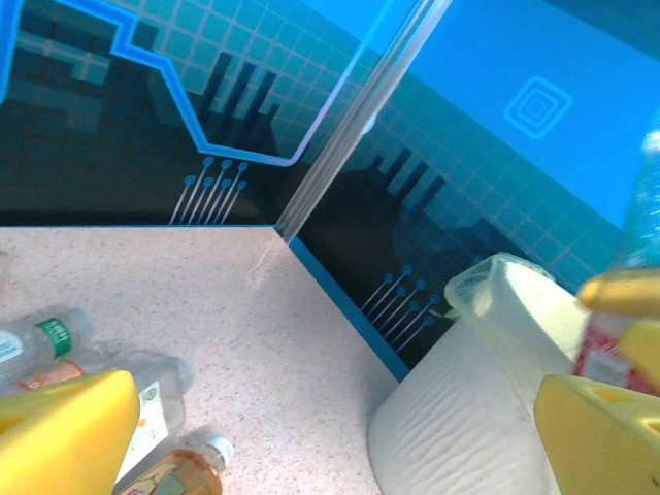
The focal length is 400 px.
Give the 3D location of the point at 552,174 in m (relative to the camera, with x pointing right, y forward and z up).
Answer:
(0.338, 0.606, 0.110)

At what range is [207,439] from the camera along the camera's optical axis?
0.435 meters

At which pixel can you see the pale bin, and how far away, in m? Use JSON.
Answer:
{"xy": [485, 413], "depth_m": 0.406}

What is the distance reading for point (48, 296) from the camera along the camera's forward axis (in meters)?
0.458

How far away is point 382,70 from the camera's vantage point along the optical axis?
740 mm

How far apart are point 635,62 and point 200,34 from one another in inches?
22.83

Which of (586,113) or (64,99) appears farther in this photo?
(586,113)

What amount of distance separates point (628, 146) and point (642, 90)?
0.075 metres

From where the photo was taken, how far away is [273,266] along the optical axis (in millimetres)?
759

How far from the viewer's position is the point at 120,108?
50.4 cm

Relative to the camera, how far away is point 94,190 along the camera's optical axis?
56.0cm

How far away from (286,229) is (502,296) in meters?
0.559

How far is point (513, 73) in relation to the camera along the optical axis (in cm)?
63.1

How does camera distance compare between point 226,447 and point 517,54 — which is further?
point 517,54

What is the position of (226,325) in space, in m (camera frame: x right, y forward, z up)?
(-0.150, 0.579, -0.113)

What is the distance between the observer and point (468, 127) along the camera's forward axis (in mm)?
678

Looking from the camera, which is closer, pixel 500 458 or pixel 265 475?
pixel 500 458

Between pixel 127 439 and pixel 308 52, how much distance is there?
64.3 centimetres
